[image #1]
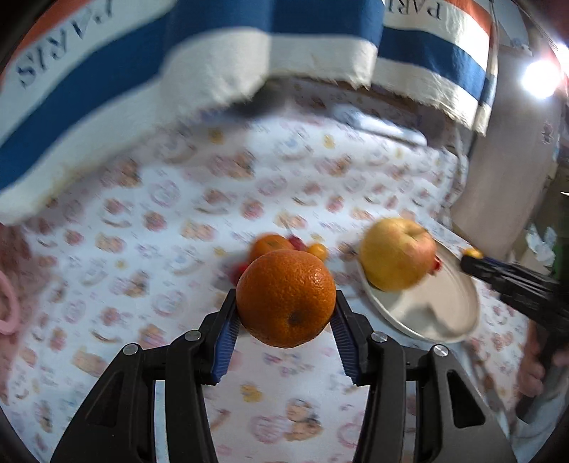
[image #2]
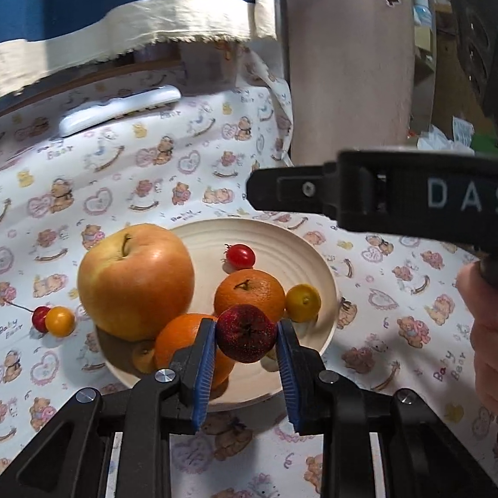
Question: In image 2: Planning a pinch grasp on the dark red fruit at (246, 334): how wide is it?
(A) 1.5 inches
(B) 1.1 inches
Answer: (B)

